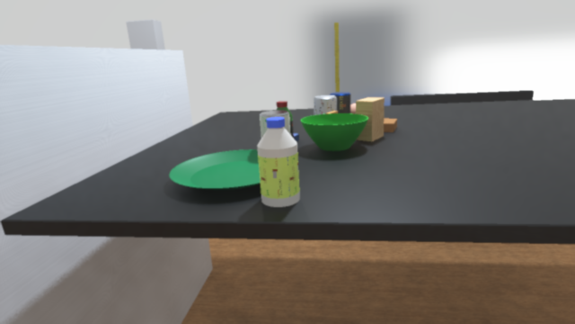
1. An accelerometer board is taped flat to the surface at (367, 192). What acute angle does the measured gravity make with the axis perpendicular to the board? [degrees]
0°
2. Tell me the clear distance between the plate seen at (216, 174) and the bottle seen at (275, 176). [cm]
0.8 cm
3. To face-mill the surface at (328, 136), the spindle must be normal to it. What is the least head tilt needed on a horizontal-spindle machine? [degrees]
31°
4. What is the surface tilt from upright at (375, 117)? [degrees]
0°
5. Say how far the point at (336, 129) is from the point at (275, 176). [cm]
32.1 cm
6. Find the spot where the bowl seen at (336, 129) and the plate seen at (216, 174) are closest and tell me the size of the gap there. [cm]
10.5 cm
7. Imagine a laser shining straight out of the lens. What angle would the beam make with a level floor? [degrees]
17°
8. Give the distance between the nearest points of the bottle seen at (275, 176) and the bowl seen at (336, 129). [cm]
24.7 cm
